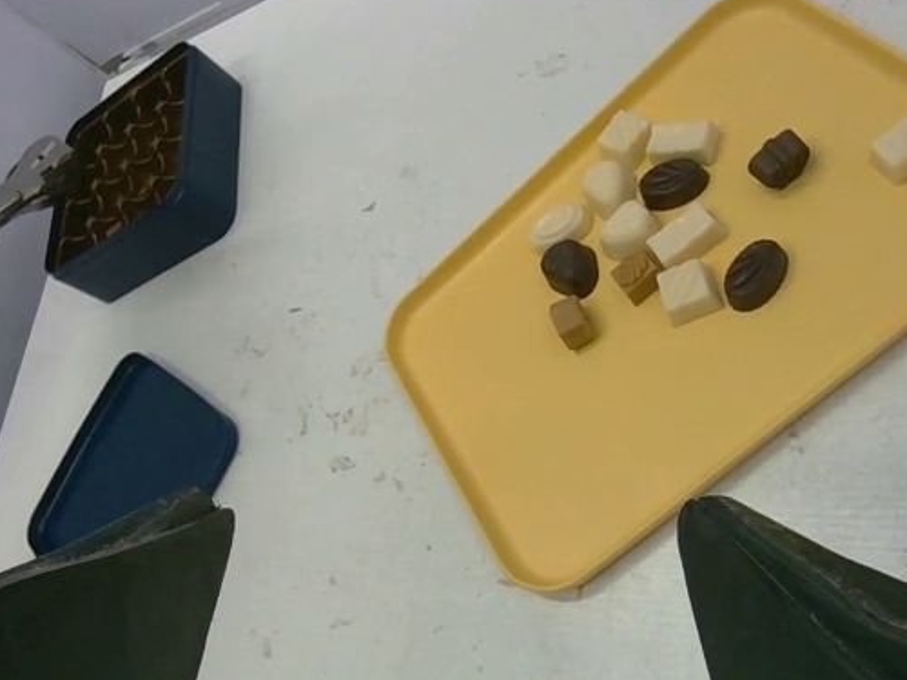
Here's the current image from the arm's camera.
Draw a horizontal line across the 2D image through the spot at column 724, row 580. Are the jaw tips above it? yes
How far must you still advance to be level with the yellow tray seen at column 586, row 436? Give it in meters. about 0.170 meters
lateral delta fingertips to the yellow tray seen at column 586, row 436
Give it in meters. 0.066 meters right
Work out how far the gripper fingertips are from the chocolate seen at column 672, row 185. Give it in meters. about 0.320 meters
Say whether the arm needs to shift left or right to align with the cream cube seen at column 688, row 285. right
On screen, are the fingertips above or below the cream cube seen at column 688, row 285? below
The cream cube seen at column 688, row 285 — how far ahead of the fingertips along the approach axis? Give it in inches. about 8.5 inches
